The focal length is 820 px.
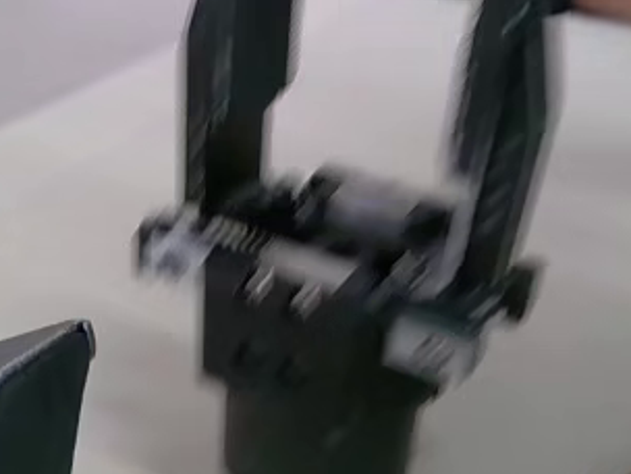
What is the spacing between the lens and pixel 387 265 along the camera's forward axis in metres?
0.162

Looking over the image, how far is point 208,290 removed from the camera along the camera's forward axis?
16.9 cm

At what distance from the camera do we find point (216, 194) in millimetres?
179

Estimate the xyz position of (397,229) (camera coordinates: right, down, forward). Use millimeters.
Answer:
(17, -1, 167)

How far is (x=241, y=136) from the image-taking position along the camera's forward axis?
0.178 meters

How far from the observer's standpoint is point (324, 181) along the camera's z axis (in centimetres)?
18.0

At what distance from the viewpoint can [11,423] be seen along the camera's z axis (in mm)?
73

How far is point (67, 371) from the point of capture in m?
0.089

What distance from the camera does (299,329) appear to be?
0.163m

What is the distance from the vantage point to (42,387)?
0.266 feet
